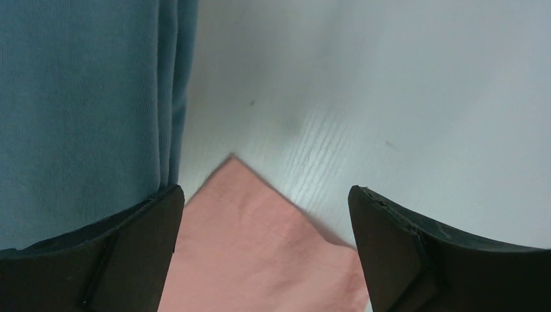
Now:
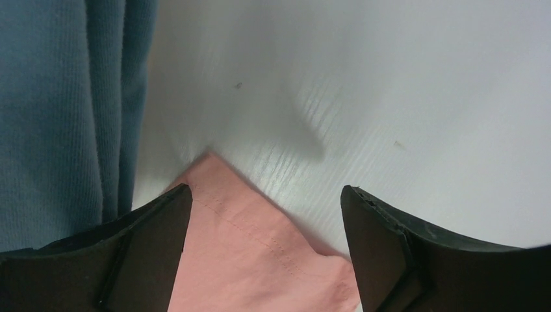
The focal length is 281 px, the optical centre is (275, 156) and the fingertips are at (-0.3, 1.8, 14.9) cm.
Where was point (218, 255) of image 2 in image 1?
[242, 247]
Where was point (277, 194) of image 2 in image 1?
[289, 190]
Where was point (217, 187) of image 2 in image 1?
[240, 185]
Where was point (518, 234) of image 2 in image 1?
[523, 233]
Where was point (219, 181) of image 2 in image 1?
[241, 180]
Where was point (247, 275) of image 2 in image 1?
[268, 265]
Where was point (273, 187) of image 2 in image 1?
[286, 185]
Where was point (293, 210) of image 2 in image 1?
[304, 204]
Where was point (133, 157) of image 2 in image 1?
[177, 158]
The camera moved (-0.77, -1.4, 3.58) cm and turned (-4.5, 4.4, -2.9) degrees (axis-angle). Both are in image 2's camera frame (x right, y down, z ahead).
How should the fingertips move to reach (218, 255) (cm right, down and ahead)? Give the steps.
Match in image 1: (242, 247)
Lens distortion: small
With the camera's turn undone = (242, 247) rotated by (4.5, -4.4, 2.9) degrees = (217, 222)
Disparity in y = 222 − 255 = -33 px
Pixels from centre = 222 − 156 = 66 px
Depth = (focal length × move down − pixels from centre × move ahead) ÷ disparity = (281 × (-1.4) − 66 × 3.58) ÷ (-33) = (-393.4 − 236.28) ÷ (-33) = -629.68 ÷ (-33) = 19.1 cm
Right of the camera = (x − centre x) × depth ÷ focal length = (218 − 275) × 19.1 ÷ 281 = -3.9 cm
Down from the camera = (y − centre y) × depth ÷ focal length = (255 − 156) × 19.1 ÷ 281 = 6.7 cm
Offset = (right, down, depth) − fingertips = (-3.9, 6.7, 19.1) − (-0.3, 1.8, 14.9) = (-3.6, 4.9, 4.2) cm
Between the fingers? no
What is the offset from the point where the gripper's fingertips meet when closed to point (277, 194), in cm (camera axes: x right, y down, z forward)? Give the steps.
Match in image 1: (289, 190)
Lens distortion: small
With the camera's turn undone = (289, 190) rotated by (4.5, -4.4, 2.9) degrees = (266, 168)
Disparity in y = 168 − 194 = -26 px
Pixels from centre = 168 − 156 = 12 px
Depth = (focal length × move down − pixels from centre × move ahead) ÷ disparity = (281 × (-1.4) − 12 × 3.58) ÷ (-26) = (-393.4 − 42.96) ÷ (-26) = -436.36 ÷ (-26) = 16.8 cm
Right of the camera = (x − centre x) × depth ÷ focal length = (277 − 275) × 16.8 ÷ 281 = 0.1 cm
Down from the camera = (y − centre y) × depth ÷ focal length = (194 − 156) × 16.8 ÷ 281 = 2.3 cm
Offset = (right, down, depth) − fingertips = (0.1, 2.3, 16.8) − (-0.3, 1.8, 14.9) = (0.4, 0.5, 1.9) cm
Between the fingers? maybe
